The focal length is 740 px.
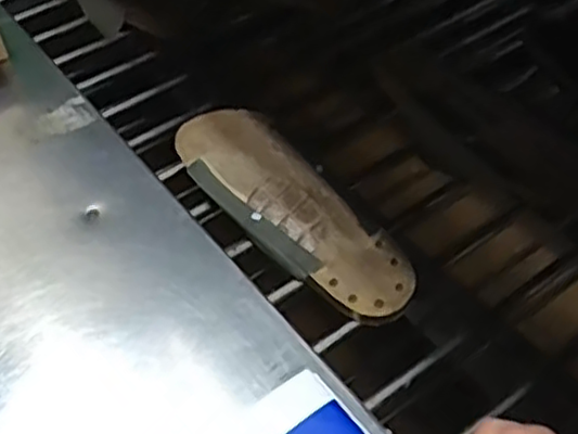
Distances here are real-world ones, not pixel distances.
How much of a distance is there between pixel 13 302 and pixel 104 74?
386mm

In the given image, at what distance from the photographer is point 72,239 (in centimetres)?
64.2

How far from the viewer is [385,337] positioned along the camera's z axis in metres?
0.913

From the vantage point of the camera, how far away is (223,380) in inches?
21.11

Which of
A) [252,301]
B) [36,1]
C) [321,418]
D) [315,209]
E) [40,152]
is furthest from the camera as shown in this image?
[36,1]

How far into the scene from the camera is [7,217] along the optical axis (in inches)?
26.19

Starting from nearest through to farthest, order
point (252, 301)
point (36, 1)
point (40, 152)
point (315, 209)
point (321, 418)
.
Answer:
point (321, 418) → point (252, 301) → point (315, 209) → point (40, 152) → point (36, 1)

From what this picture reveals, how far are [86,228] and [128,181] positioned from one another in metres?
0.065

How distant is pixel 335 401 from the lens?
1.654ft

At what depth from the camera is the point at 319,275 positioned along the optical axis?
609 mm

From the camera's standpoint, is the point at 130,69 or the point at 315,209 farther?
the point at 130,69

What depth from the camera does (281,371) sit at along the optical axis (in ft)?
1.755

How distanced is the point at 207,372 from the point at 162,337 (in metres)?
0.048

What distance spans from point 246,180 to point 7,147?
9.94 inches

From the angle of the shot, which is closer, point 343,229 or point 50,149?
point 343,229

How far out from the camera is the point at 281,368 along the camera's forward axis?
1.761 ft

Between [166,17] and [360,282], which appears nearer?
[360,282]

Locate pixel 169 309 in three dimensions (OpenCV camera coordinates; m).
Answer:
(-0.093, 0.072, 0.580)

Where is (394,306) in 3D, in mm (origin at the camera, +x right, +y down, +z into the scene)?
(84, 71, 592)

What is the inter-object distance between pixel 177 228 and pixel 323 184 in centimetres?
13.3

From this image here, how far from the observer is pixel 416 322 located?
91.3 cm

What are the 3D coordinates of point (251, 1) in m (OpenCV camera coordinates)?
(-0.061, -0.344, 1.189)

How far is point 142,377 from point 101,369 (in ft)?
0.105
